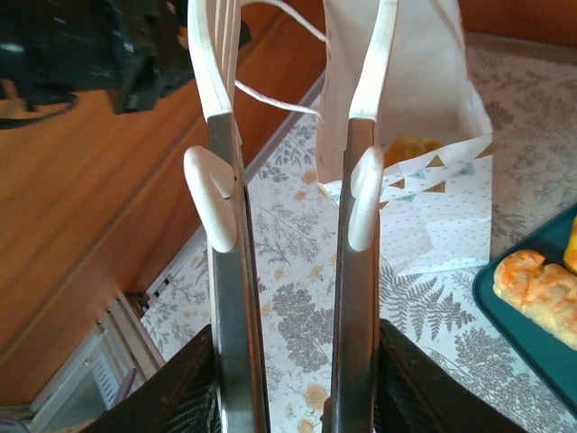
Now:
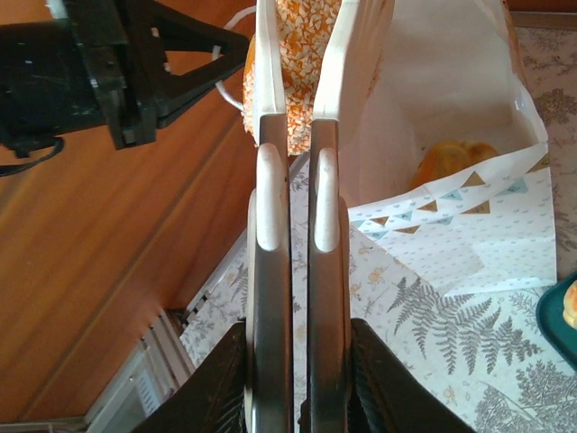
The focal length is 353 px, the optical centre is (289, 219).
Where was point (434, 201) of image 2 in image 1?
[403, 179]
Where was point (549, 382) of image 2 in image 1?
[480, 344]
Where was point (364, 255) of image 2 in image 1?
[327, 240]
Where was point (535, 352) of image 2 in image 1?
[470, 320]
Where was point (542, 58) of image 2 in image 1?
[483, 74]
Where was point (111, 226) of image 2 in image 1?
[75, 204]
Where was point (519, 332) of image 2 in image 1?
[458, 304]
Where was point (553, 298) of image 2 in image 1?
[485, 275]
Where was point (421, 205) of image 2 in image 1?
[392, 182]
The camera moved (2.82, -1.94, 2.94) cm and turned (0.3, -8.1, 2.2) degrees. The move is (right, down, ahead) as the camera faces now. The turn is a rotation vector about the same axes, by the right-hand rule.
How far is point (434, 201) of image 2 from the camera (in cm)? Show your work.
Same point in image 1: (403, 179)
Lens distortion: small
Corrected for the turn = (403, 179) rotated by (-0.3, 8.1, -2.2) degrees = (459, 173)
Parallax in y = 173 - 201 = -28 px
Pixels from centre = 173 - 219 = -46 px
Depth = (focal length · move down - pixels from centre · move ahead) / parallax = (353 · (-1.94) - (-46) · 2.94) / (-28) = (-684.82 - (-135.24)) / (-28) = -549.58 / (-28) = 19.6 cm
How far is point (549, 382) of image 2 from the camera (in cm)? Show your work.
Same point in image 1: (480, 344)
Lens distortion: small
Corrected for the turn = (480, 344) rotated by (-0.3, 8.1, -2.2) degrees = (556, 349)
Parallax in y = 349 - 382 = -33 px
Pixels from centre = 349 - 219 = 130 px
Depth = (focal length · move down - pixels from centre · move ahead) / parallax = (353 · (-1.94) - 130 · 2.94) / (-33) = (-684.82 - 382.2) / (-33) = -1067.02 / (-33) = 32.3 cm
